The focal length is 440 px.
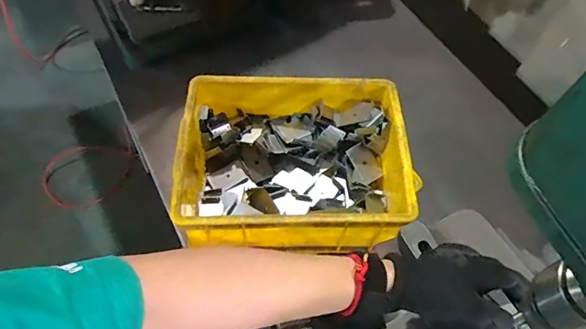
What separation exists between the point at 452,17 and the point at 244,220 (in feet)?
3.91

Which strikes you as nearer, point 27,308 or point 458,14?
point 27,308

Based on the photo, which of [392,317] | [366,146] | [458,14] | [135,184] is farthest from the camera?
[135,184]

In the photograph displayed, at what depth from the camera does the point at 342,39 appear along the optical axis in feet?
3.81

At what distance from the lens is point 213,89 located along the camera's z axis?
701 mm

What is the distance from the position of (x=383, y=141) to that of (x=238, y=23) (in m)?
0.53

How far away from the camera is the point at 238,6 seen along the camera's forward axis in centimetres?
106.3

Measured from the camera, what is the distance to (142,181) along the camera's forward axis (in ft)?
5.40

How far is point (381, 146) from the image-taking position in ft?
2.38

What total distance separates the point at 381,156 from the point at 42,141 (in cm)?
147.3

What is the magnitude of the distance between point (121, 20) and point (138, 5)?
54 mm

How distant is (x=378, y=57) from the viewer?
1239 millimetres

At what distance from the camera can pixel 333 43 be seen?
115.2 centimetres

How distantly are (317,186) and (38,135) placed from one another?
139.1 centimetres

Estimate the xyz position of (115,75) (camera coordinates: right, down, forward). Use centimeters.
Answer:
(-39.8, -19.9, 99.2)

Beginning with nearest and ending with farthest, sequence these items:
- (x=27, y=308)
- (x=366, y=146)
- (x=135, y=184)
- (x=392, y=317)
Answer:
(x=27, y=308)
(x=392, y=317)
(x=366, y=146)
(x=135, y=184)

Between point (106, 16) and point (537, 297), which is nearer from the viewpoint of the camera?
point (537, 297)

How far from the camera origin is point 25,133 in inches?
64.82

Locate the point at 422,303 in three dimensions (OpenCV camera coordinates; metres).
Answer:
(0.107, 0.115, 0.365)

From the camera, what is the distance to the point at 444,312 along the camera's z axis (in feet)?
1.19

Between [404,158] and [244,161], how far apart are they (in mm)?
263

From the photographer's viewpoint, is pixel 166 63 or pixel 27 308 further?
pixel 166 63

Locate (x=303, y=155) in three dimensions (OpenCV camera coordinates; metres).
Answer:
(0.018, -0.015, 0.738)
